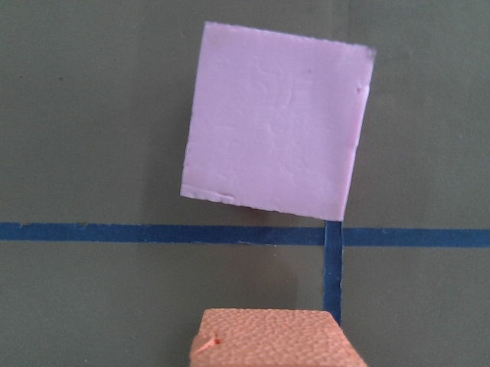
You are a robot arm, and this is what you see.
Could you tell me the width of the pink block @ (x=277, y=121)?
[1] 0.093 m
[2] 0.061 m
2

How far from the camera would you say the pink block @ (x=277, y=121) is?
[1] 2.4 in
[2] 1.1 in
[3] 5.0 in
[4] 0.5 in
3

